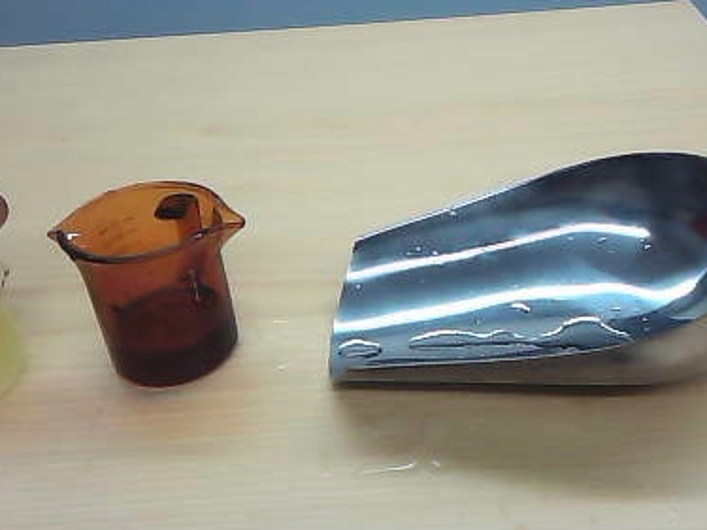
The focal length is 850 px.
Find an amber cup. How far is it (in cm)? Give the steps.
Pixel: (155, 285)
Edge pixels: (125, 187), (216, 367)
Size in the image = √((216 − 125)² + (367 − 187)²) = 202 px
Real size ≈ 7.9 cm
Distance from the camera = focal length × real size ÷ size in the image = 850 × 7.9 ÷ 202 = 33.2 cm
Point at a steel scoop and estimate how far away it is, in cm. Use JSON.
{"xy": [562, 274], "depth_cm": 34.3}
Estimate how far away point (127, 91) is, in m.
0.592
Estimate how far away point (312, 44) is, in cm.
65.1
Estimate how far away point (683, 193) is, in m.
0.331
